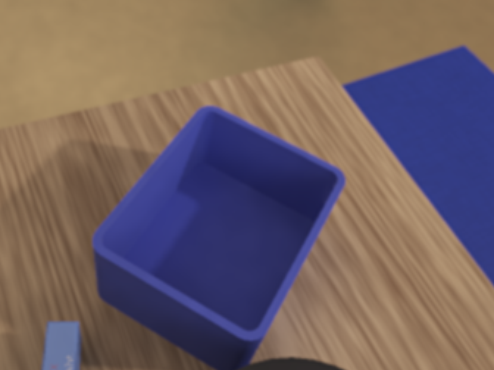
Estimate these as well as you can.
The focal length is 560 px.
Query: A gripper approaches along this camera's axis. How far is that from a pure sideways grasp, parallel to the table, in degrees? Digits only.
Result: 53
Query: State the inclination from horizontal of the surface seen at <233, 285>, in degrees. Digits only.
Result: 0
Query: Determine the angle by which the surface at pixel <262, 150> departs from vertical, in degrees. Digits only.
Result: 0
